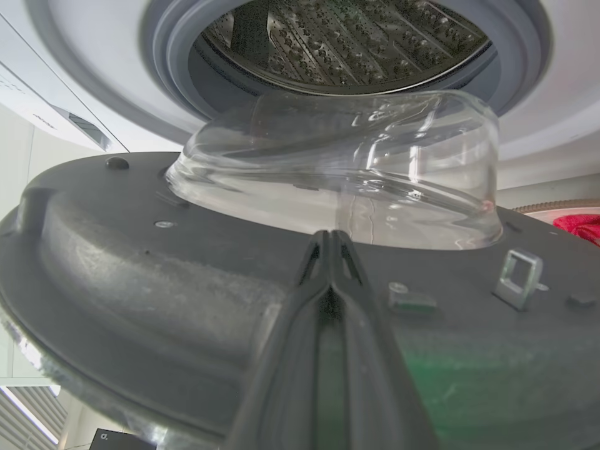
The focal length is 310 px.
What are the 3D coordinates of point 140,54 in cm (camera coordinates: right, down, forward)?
(-11.1, -11.9, 21.9)

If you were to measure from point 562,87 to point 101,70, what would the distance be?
1.144ft

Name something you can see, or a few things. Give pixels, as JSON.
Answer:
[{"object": "washing machine door", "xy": [147, 280]}]

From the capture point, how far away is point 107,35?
20.0 centimetres

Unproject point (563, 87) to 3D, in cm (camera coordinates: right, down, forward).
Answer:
(19.9, -10.4, 21.1)

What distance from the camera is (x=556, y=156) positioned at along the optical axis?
326mm

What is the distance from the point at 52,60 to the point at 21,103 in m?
0.106

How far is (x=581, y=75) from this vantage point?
193mm

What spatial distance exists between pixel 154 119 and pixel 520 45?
32.2 centimetres

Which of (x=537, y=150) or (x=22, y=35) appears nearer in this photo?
(x=22, y=35)

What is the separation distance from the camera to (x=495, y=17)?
0.530ft

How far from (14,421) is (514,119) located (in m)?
4.443

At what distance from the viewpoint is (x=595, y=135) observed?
0.870 ft

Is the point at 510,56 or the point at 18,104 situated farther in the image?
the point at 18,104

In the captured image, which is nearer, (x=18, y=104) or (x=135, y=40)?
(x=135, y=40)

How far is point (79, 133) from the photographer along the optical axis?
0.366 metres

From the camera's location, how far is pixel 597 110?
22.5 centimetres

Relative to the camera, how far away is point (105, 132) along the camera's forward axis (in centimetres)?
35.8
